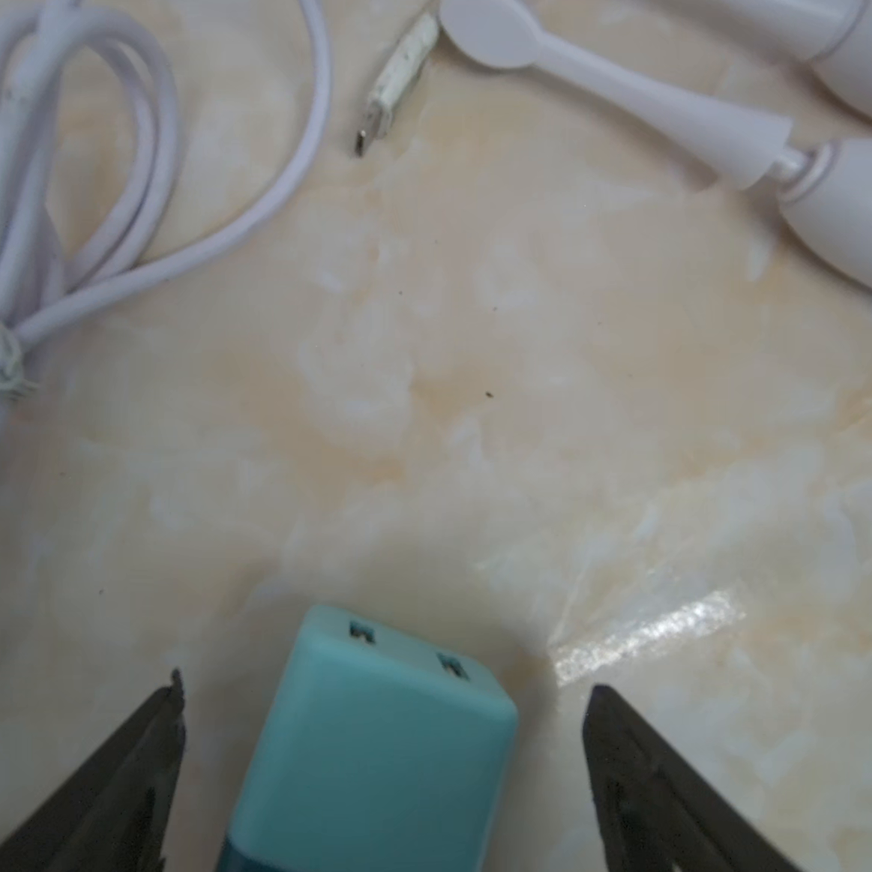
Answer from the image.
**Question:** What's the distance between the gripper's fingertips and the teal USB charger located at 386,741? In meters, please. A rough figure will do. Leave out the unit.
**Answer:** 0.02

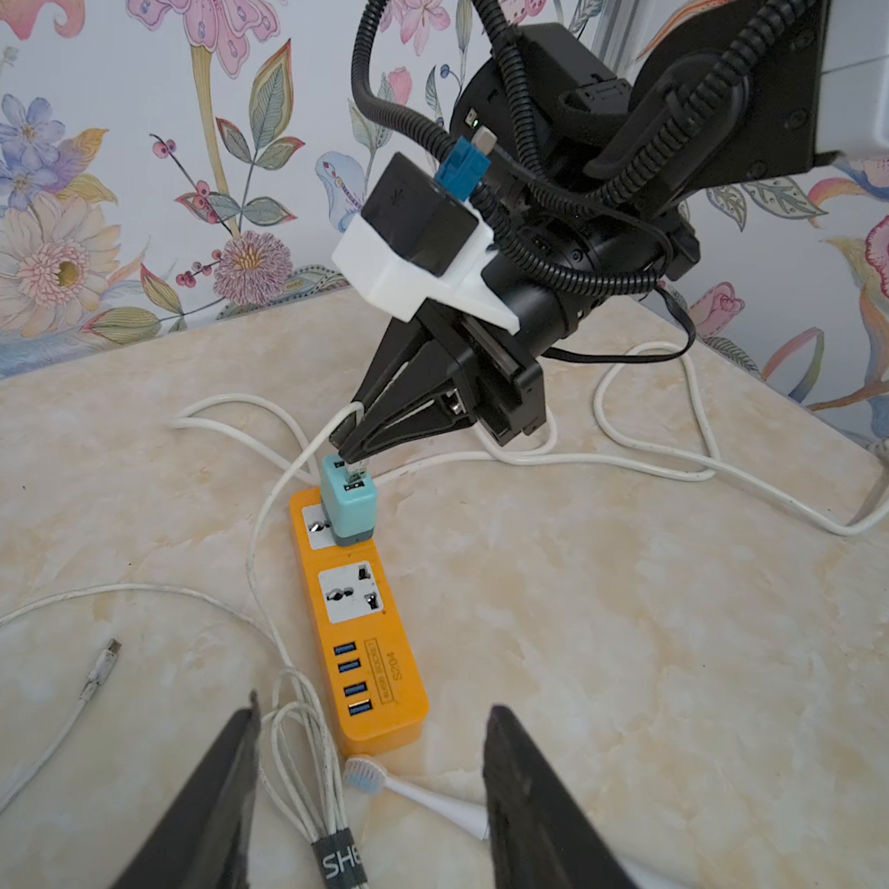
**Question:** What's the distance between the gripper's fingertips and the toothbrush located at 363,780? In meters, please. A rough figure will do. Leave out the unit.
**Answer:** 0.21

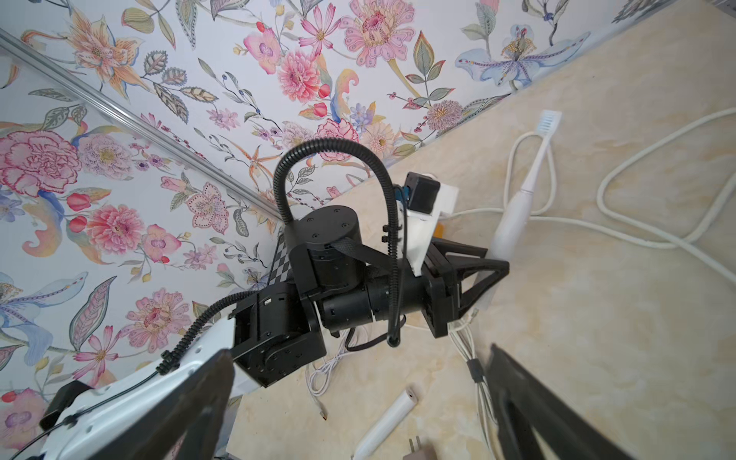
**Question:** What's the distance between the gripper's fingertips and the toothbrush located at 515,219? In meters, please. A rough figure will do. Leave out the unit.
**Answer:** 0.24

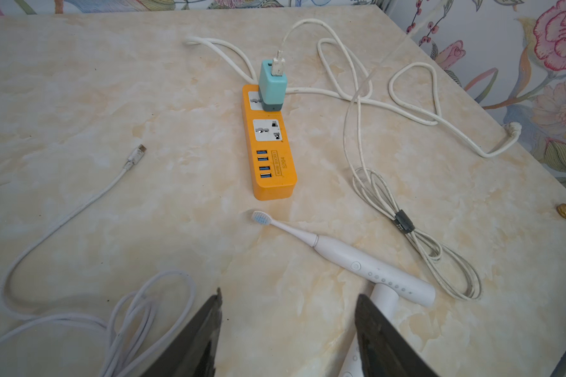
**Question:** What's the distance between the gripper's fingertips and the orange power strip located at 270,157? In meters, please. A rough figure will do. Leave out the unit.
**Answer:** 0.18

